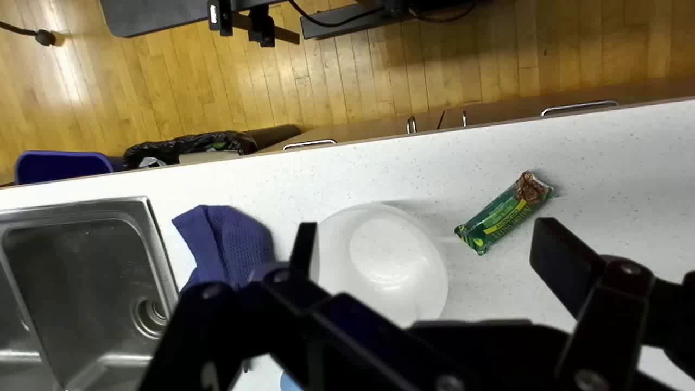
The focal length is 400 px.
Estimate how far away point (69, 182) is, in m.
0.724
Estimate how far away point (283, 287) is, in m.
0.112
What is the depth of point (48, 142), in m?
1.949
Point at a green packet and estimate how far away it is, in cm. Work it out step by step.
Position in the image: (524, 197)
Edge pixels: (466, 243), (541, 181)
Size in the image = sqrt((541 - 466)^2 + (243 - 181)^2) = 97 px
Actual size: about 12.7 cm
Depth = focal length * actual size / size in the image = 400 * 12.7 / 97 = 52.4 cm
